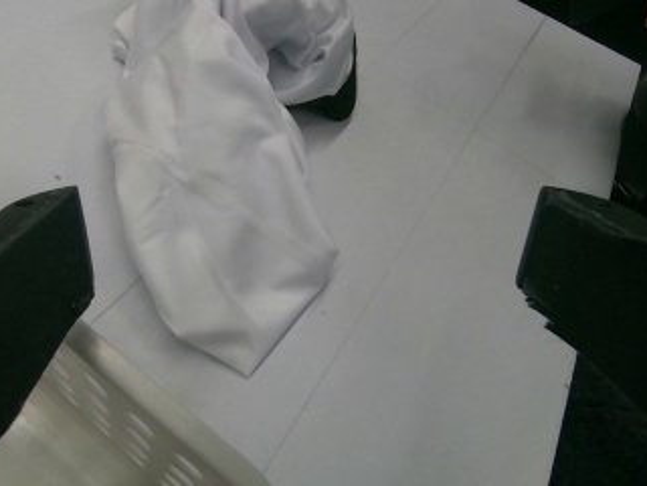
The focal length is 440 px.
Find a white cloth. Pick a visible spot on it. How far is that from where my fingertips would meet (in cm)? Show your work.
Where the fingertips would meet: at (296, 224), depth ~ 10.8 cm
White cloth: at (233, 250), depth ~ 19.6 cm
Forward = object depth - fingertip depth = 19.6 - 10.8 = 8.8 cm
Right of the fingertips ~ -2.4 cm
Down from the fingertips ~ 0.8 cm
Straight-line distance = sqrt(forward**2 + right**2 + down**2) = sqrt(8.8**2 + (-2.4)**2 + 0.8**2) = 9.2 cm
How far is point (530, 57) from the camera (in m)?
0.406
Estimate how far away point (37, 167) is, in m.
0.219
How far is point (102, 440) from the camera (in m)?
0.159
